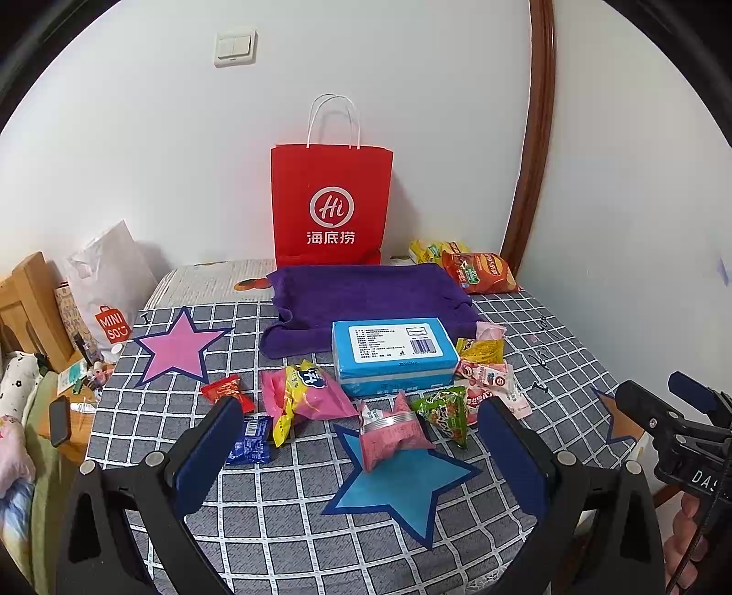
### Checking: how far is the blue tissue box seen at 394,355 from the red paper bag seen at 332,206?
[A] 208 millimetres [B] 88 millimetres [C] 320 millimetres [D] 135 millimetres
C

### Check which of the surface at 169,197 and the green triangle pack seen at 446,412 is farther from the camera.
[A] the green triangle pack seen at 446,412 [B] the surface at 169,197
B

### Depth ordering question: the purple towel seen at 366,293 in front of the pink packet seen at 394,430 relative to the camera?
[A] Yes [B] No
B

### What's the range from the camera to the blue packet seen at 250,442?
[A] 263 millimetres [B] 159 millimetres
A

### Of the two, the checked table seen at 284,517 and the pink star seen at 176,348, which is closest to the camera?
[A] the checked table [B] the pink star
A

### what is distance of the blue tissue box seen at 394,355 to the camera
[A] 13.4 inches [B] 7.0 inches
A

